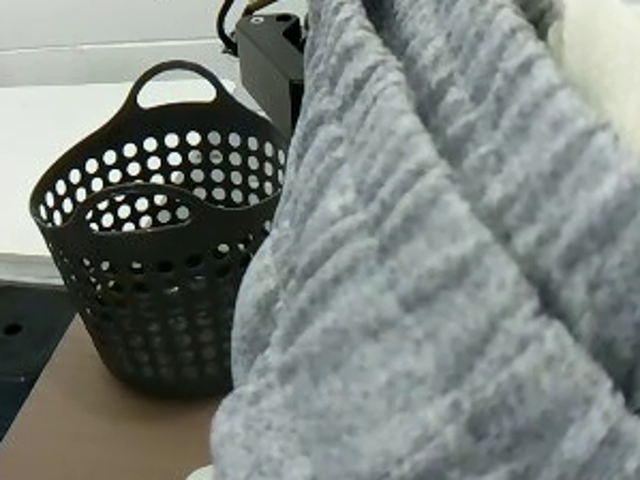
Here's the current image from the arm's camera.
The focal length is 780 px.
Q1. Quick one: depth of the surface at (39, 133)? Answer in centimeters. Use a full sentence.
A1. The estimated depth of the surface at (39, 133) from the camera is 122.3 centimeters.

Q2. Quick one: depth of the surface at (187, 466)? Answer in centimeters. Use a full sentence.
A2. The estimated depth of the surface at (187, 466) from the camera is 62.8 centimeters.

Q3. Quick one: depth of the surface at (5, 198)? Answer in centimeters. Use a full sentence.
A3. The estimated depth of the surface at (5, 198) from the camera is 104.4 centimeters.

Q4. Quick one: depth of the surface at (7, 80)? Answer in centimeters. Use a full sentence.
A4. The estimated depth of the surface at (7, 80) from the camera is 185.1 centimeters.

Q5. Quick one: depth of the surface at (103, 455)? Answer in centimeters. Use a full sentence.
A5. The estimated depth of the surface at (103, 455) from the camera is 63.7 centimeters.

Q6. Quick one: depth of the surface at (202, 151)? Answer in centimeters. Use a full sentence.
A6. The estimated depth of the surface at (202, 151) from the camera is 79.9 centimeters.

